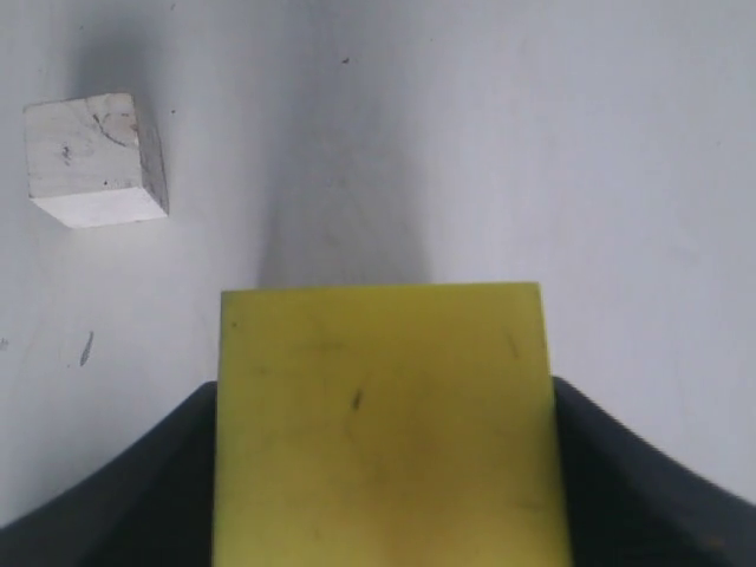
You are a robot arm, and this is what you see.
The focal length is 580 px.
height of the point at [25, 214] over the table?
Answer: 0.0 cm
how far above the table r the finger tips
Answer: 12.9 cm
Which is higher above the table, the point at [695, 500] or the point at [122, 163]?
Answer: The point at [695, 500]
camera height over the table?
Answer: 25.3 cm
